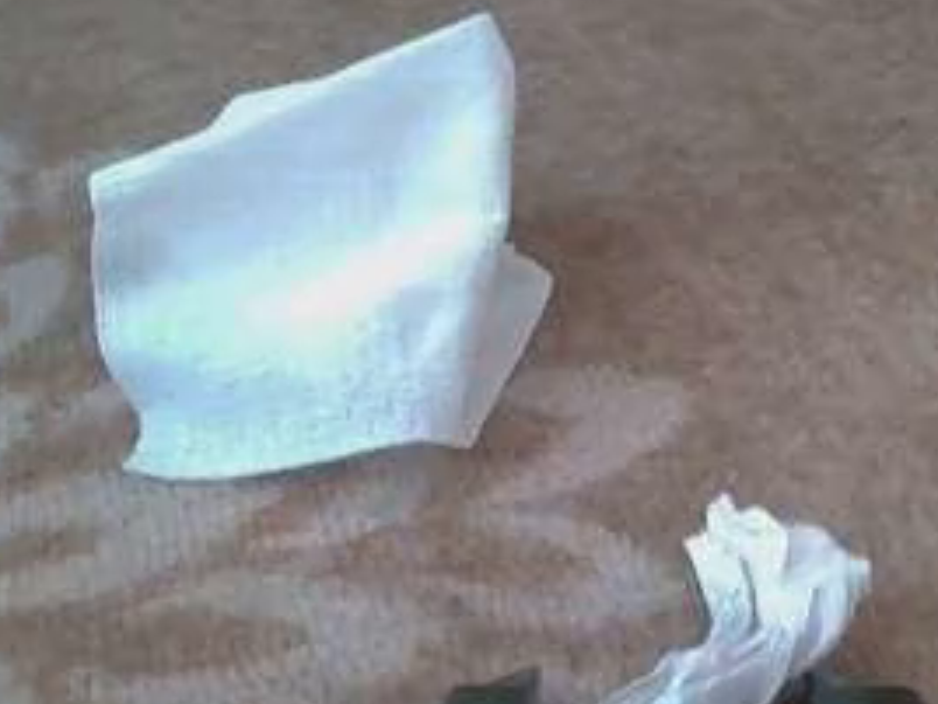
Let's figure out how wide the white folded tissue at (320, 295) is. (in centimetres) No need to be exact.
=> Approx. 9 cm
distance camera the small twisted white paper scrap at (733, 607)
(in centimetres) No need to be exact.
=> Approx. 23 cm
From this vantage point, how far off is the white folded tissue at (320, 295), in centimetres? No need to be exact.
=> Approx. 28 cm
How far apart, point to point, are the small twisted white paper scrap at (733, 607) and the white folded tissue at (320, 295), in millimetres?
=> Approx. 114 mm
